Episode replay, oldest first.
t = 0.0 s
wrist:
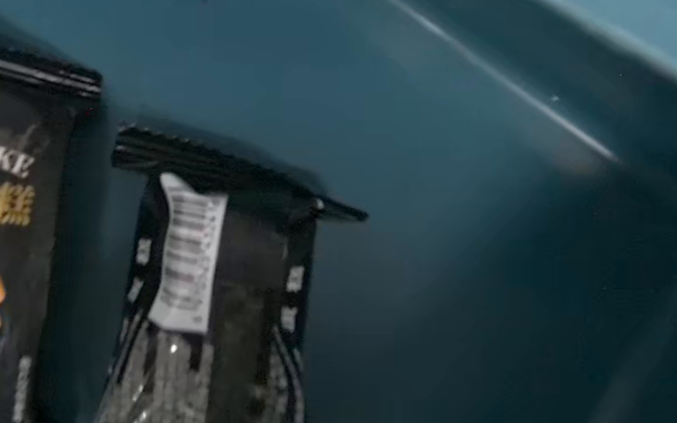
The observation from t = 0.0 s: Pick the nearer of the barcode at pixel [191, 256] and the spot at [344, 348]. The barcode at pixel [191, 256].
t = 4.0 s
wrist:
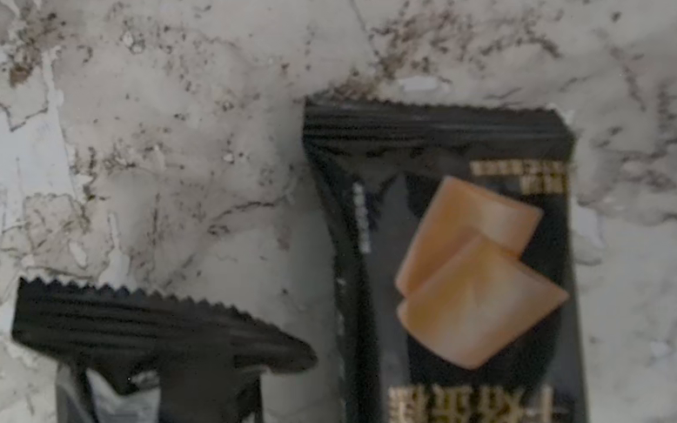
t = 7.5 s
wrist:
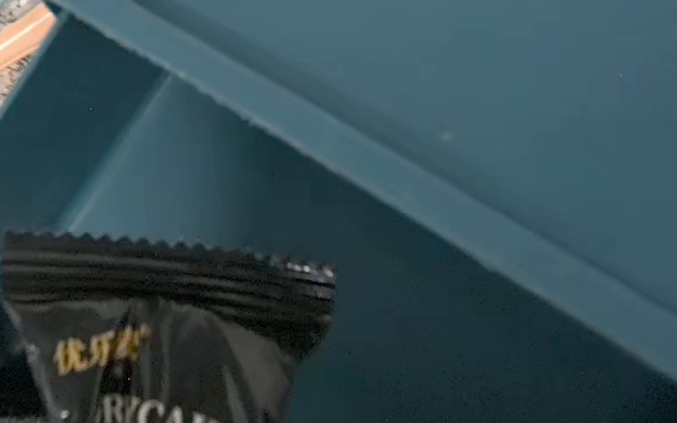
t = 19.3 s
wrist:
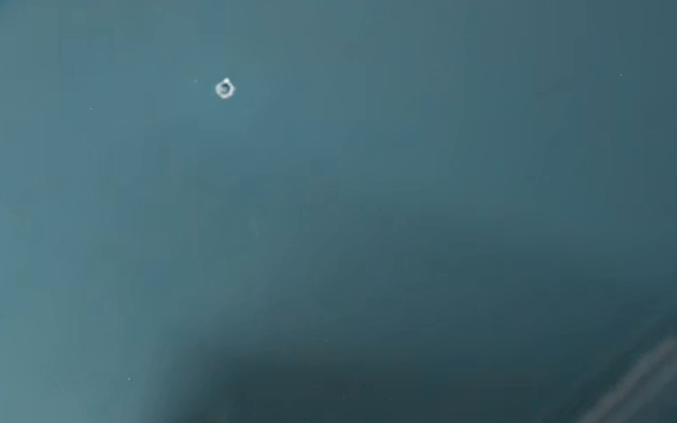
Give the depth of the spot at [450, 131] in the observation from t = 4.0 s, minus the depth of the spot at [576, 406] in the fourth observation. 0.030 metres.
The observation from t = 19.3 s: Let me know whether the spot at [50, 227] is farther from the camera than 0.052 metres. Yes.
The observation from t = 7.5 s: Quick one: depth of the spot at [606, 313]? Around 0.089 metres.
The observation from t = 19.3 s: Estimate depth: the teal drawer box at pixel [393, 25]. Around 0.125 metres.
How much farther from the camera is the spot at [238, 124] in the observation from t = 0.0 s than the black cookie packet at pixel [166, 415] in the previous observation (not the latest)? 0.058 metres.
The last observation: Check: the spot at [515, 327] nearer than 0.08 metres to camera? No.
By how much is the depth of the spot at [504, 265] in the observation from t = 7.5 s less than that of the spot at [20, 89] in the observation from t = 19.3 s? 0.047 metres.
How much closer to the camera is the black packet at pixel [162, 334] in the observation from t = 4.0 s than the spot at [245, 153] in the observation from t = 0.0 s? 0.042 metres.
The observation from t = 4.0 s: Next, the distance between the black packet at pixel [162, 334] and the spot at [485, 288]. Around 0.063 metres.
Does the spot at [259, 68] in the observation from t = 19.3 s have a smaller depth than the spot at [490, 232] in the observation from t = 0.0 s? Yes.
